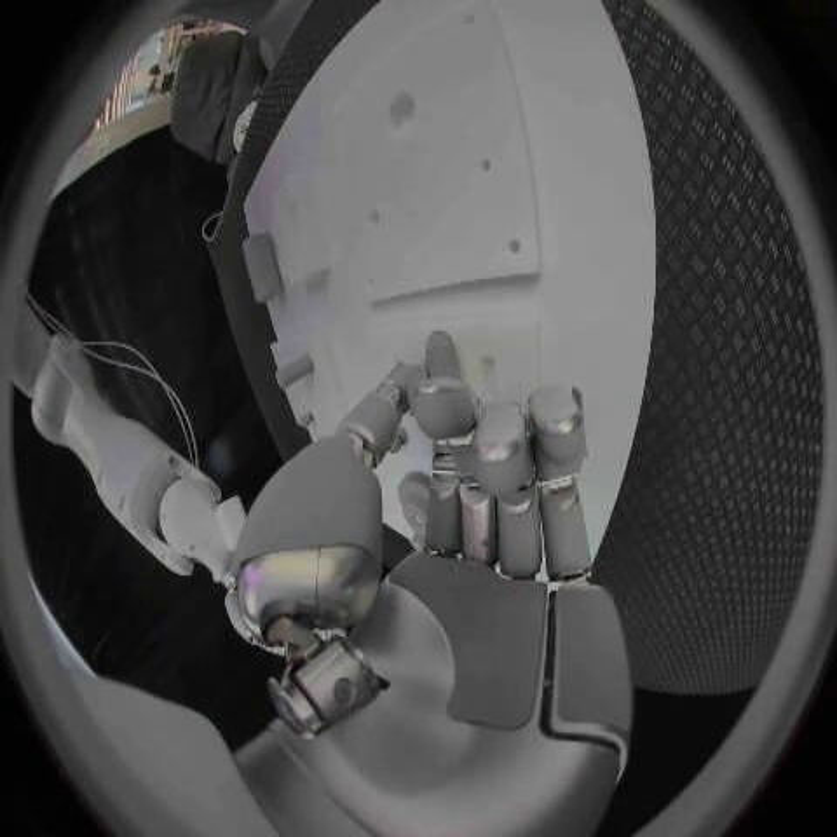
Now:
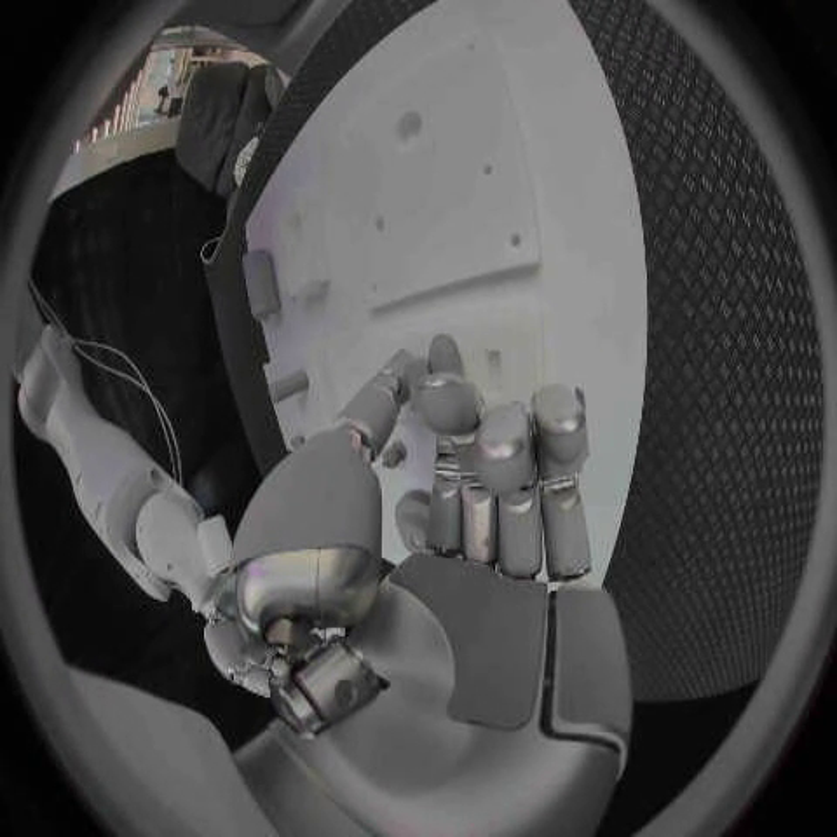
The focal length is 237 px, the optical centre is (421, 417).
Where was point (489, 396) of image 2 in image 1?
[485, 396]
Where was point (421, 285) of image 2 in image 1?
[418, 284]
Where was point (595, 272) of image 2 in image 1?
[598, 285]
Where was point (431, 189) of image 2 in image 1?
[427, 184]
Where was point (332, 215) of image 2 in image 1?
[329, 202]
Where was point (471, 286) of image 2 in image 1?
[469, 288]
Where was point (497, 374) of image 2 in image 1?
[493, 378]
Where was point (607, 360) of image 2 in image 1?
[604, 375]
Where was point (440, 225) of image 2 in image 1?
[436, 224]
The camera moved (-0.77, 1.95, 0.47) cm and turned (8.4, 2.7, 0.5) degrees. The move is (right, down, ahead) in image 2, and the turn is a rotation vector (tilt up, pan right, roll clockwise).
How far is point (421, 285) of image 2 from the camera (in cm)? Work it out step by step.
Match in image 1: (418, 284)
Lens distortion: too large to triangulate
Estimated depth: about 12.5 cm
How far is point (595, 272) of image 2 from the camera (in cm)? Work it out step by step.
Match in image 1: (598, 285)
Lens distortion: too large to triangulate
Estimated depth: about 8.3 cm
